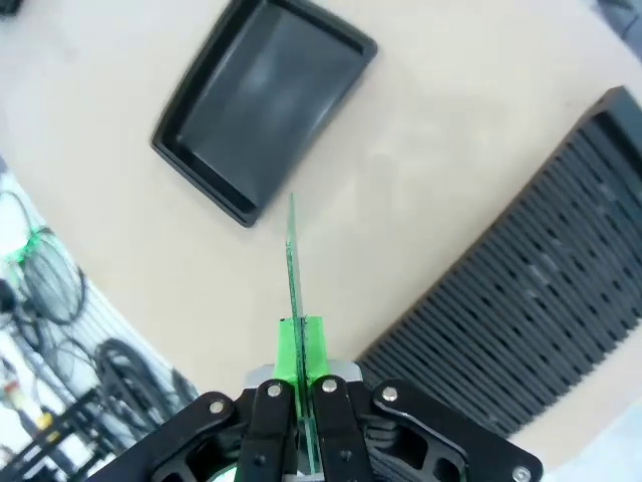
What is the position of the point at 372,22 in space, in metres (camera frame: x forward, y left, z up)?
(0.268, -0.044, 0.194)

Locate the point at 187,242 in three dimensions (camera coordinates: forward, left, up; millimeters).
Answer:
(370, 143, 7)

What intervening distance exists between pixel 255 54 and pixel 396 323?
28.1 cm

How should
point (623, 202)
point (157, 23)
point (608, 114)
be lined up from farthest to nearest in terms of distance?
point (157, 23) > point (623, 202) > point (608, 114)

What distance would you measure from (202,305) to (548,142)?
1.248 ft

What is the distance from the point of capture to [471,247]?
0.29 metres

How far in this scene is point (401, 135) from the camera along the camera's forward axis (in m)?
0.29

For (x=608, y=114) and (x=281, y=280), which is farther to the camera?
(x=281, y=280)

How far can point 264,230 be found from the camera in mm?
343

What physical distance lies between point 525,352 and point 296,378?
0.866 feet

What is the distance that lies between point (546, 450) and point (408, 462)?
1.216ft

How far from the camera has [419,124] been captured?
282 mm

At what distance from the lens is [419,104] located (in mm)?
278

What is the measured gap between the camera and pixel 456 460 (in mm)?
79

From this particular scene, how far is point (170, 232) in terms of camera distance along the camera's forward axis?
1.223 feet

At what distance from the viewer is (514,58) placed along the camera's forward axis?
9.66 inches

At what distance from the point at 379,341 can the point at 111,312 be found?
57.3cm

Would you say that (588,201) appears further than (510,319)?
No

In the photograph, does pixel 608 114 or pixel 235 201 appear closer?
pixel 608 114

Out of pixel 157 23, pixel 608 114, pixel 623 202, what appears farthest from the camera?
pixel 157 23

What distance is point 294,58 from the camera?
292 millimetres

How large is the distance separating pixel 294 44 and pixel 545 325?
33.5cm

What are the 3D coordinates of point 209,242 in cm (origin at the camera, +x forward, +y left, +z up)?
(36.2, 11.6, 0.7)
